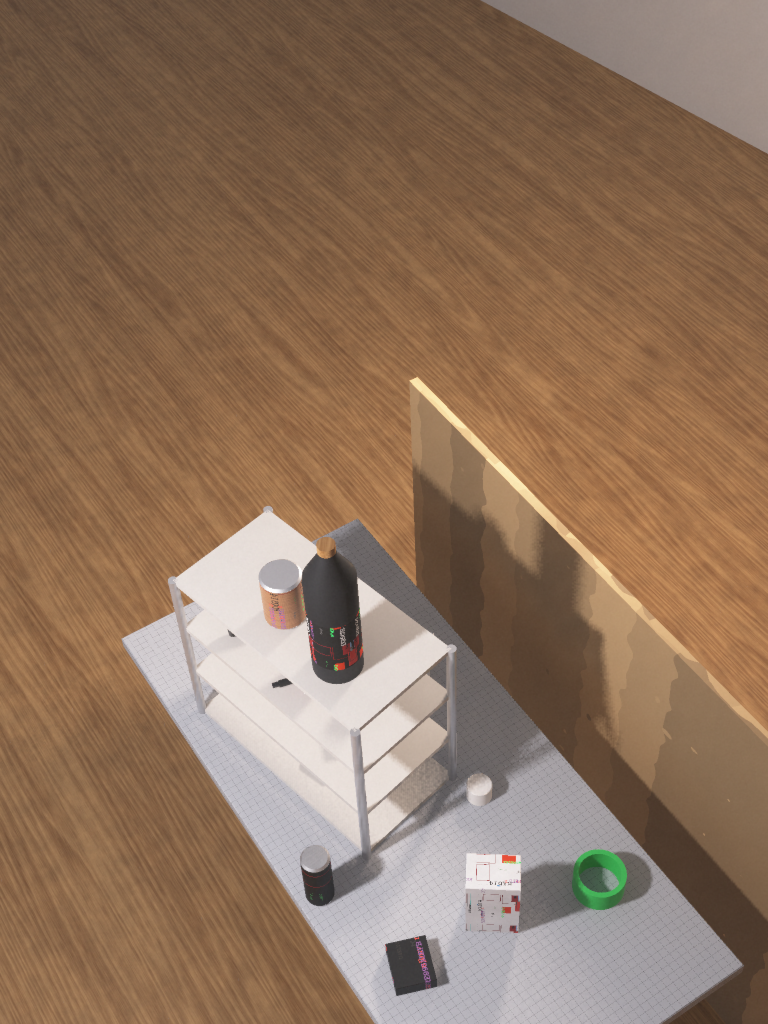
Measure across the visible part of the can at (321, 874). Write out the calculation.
Physical span ≈ 5.1 cm
Endpoints: (303, 877), (331, 873)
Span in pixels = √((331 − 303)² + (877 − 873)²) = 28 px
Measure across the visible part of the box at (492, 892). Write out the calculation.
Physical span ≈ 9.1 cm
Endpoints: (466, 892), (520, 893)
Span in pixels = √((520 − 466)² + (893 − 892)²) = 54 px
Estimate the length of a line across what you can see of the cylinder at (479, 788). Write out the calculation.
Physical span ≈ 5.9 cm
Endpoints: (479, 773), (479, 805)
Span in pixels = 805 − 773 = 32 px
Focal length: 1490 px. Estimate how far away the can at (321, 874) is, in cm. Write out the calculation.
Depth = focal length × physical span / span in pixels = 1490 × 5.1 / 28 = 271.4 cm
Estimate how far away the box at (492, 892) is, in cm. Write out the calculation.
Depth = focal length × physical span / span in pixels = 1490 × 9.1 / 54 = 251.1 cm
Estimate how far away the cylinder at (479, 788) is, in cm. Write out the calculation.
Depth = focal length × physical span / span in pixels = 1490 × 5.9 / 32 = 274.7 cm
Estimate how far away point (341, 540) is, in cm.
324.2
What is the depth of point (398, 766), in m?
2.691
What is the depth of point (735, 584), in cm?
393.4
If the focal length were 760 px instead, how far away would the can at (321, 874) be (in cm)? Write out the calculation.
Depth = focal length × physical span / span in pixels = 760 × 5.1 / 28 = 138.4 cm
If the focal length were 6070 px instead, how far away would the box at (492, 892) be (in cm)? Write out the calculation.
Depth = focal length × physical span / span in pixels = 6070 × 9.1 / 54 = 1022.9 cm
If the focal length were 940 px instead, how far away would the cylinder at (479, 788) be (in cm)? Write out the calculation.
Depth = focal length × physical span / span in pixels = 940 × 5.9 / 32 = 173.3 cm
